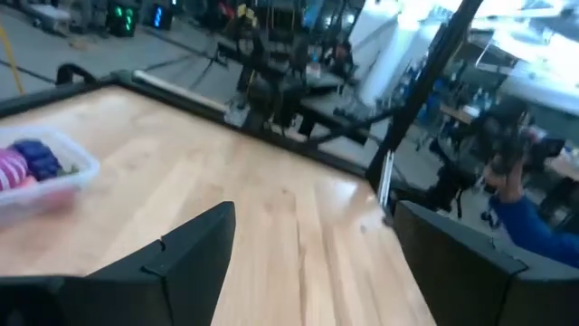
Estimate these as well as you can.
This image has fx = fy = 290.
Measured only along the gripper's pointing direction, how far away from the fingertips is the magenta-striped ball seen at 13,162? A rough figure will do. About 19 centimetres, forward only.
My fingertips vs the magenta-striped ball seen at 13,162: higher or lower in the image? In the image, the fingertips appear lower than the magenta-striped ball seen at 13,162.
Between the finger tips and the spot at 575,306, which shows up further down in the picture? In the picture, the spot at 575,306 appears further down.
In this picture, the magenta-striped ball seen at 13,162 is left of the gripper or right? Hmm, left.
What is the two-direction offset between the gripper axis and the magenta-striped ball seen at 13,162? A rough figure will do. You'd move 30 centimetres left and 4 centimetres down.
